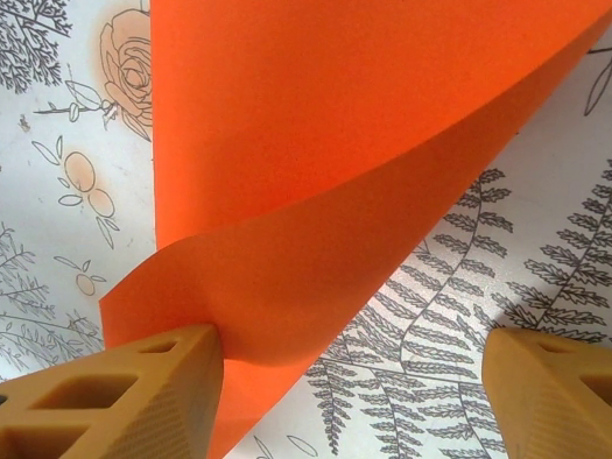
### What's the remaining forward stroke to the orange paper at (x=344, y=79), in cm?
0.9 centimetres.

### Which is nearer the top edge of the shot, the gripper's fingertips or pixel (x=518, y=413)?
The gripper's fingertips.

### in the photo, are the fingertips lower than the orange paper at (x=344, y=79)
Yes.

